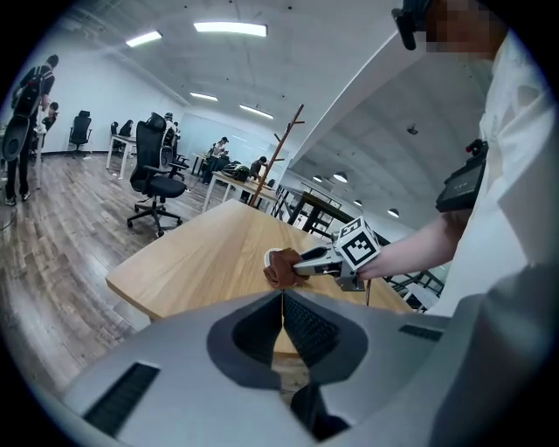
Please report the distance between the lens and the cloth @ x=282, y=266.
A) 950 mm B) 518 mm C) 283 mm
C
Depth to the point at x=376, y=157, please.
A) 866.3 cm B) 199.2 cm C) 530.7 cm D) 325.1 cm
D
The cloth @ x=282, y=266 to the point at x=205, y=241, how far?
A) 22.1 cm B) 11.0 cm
A
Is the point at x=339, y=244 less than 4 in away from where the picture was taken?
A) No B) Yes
A
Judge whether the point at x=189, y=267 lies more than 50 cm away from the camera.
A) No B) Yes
A
